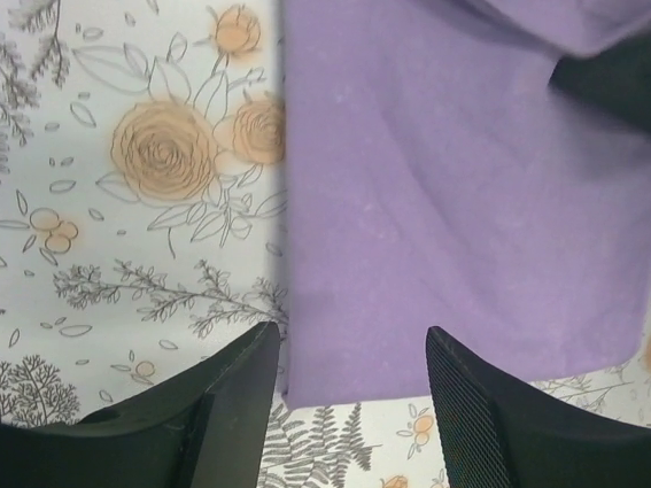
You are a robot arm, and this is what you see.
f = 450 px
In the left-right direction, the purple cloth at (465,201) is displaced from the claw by 6 cm to the right.
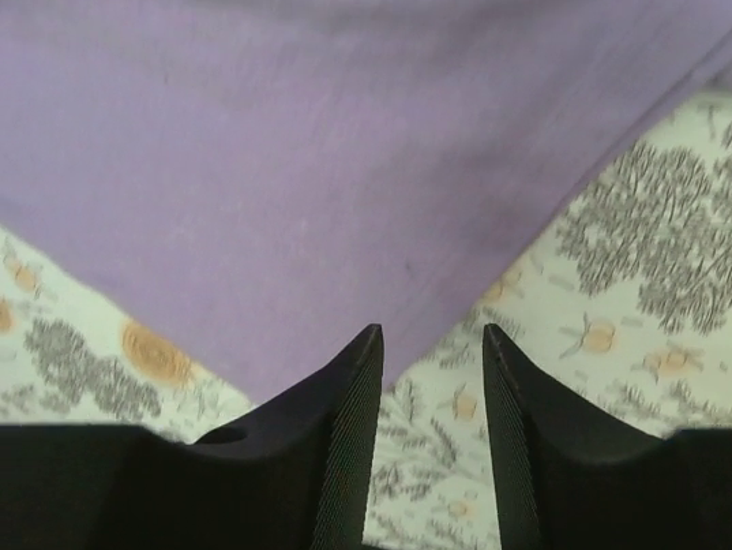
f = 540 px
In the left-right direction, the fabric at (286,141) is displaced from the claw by 6 cm to the left.
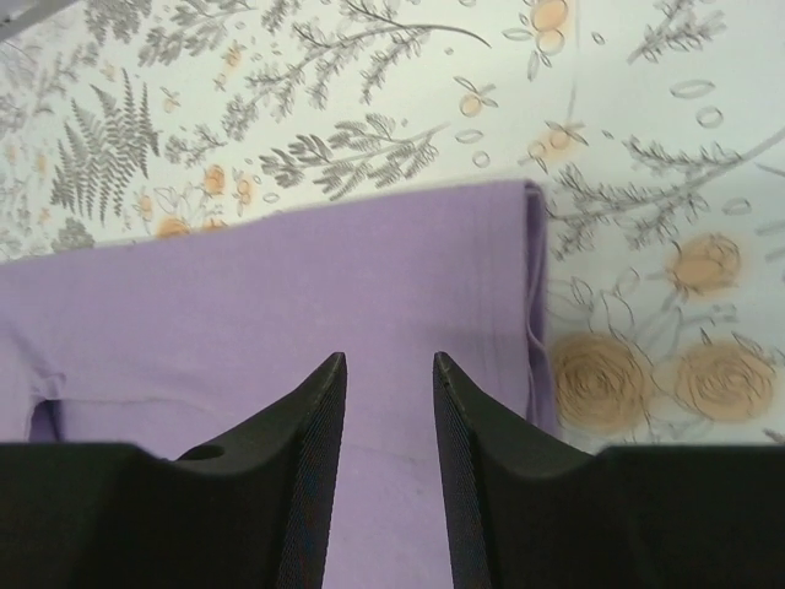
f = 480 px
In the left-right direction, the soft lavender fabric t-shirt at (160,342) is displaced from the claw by 16 cm to the left.
